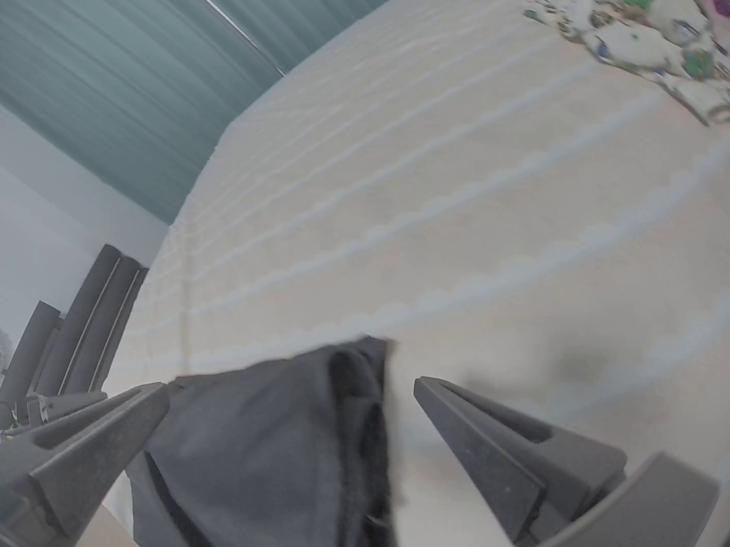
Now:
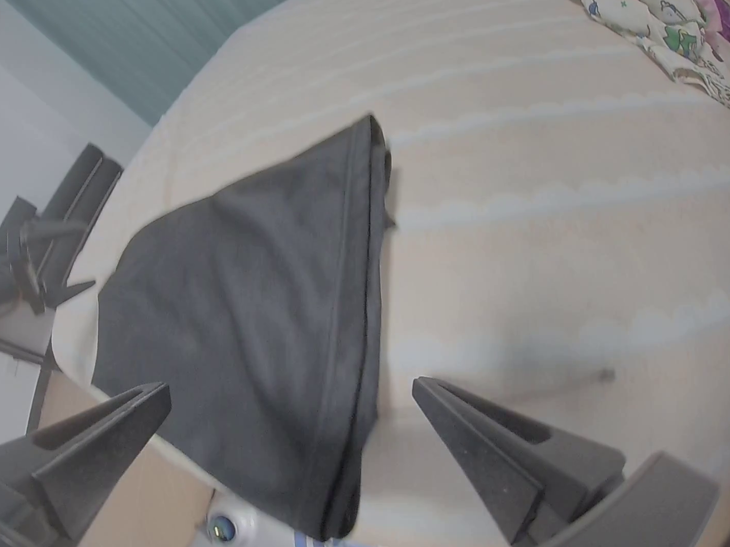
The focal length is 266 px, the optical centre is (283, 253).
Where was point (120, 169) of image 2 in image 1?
[139, 266]
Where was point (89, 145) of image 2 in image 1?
[106, 246]
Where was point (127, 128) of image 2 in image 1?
[142, 226]
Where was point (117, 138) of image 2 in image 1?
[132, 237]
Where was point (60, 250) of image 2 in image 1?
[86, 353]
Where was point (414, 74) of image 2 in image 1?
[431, 197]
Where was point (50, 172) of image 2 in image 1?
[70, 275]
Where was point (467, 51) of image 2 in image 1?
[484, 151]
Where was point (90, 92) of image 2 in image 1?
[101, 195]
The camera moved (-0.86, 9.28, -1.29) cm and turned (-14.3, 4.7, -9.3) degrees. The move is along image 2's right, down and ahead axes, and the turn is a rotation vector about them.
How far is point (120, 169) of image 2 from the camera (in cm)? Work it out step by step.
Match in image 1: (139, 266)
Lens distortion: too large to triangulate
Depth by eye ≈ 187.4 cm
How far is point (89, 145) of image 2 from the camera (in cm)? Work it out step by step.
Match in image 1: (106, 246)
Lens distortion: too large to triangulate
Depth by eye ≈ 166.0 cm
